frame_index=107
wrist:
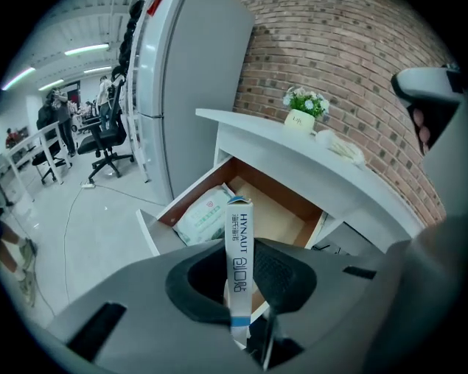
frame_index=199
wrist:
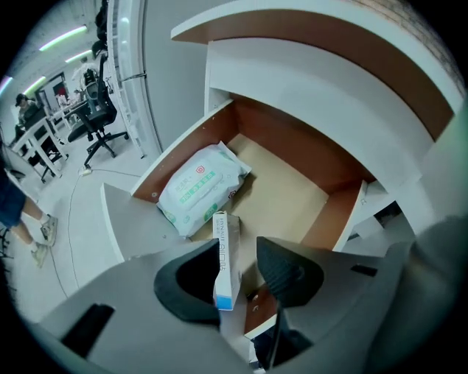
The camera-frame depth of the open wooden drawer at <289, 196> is 22.8 cm.
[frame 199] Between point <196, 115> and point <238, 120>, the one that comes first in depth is point <238, 120>.
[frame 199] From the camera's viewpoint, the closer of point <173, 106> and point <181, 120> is point <173, 106>.
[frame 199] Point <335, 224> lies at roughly 13.3 cm from the camera.
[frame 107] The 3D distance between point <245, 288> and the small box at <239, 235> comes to 5.4 cm.
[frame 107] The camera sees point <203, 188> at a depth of 31.3 cm.
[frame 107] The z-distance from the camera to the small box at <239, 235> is 8.8 cm.
